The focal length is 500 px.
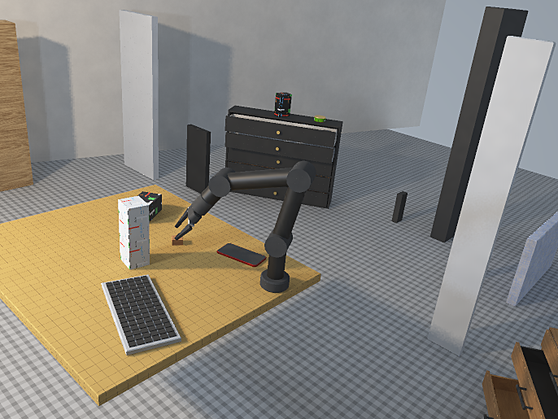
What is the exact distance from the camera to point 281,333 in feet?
8.01

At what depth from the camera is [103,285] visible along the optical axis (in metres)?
1.39

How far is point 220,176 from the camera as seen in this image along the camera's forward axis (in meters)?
1.39

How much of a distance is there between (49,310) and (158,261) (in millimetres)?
349

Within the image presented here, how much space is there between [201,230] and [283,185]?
52.2cm

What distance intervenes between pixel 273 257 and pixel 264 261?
19.0 cm

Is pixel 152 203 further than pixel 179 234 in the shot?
Yes

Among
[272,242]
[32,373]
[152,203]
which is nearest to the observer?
[272,242]

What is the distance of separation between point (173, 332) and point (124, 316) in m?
0.14

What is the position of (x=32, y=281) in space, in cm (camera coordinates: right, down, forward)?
(-68.0, 19.7, 139.8)

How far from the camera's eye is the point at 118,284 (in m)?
1.40

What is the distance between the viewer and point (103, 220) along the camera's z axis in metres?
1.76

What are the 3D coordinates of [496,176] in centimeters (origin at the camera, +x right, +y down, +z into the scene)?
(90.0, -13.5, 206.4)

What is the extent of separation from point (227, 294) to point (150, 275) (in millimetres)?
240

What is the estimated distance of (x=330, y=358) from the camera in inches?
91.15

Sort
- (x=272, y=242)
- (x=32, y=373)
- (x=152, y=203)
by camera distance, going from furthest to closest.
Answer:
(x=32, y=373) → (x=152, y=203) → (x=272, y=242)

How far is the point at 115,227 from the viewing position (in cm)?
172.1

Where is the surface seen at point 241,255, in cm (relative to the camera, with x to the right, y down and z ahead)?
(-12.1, 14.8, 160.9)

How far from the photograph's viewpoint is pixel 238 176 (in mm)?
1390

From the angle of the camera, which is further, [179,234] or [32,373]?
[32,373]

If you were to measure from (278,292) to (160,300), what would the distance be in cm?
33.0

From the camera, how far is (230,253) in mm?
1617
